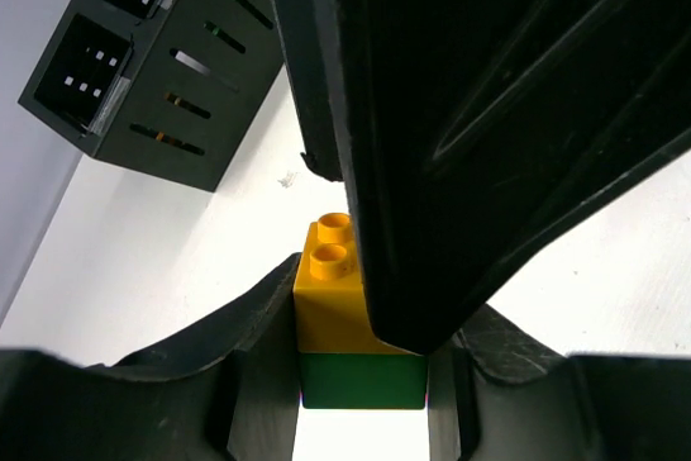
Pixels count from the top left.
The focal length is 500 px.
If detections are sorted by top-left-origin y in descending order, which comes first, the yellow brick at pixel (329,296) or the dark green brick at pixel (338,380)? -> the dark green brick
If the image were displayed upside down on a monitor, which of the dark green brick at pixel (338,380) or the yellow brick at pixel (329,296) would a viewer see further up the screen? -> the dark green brick
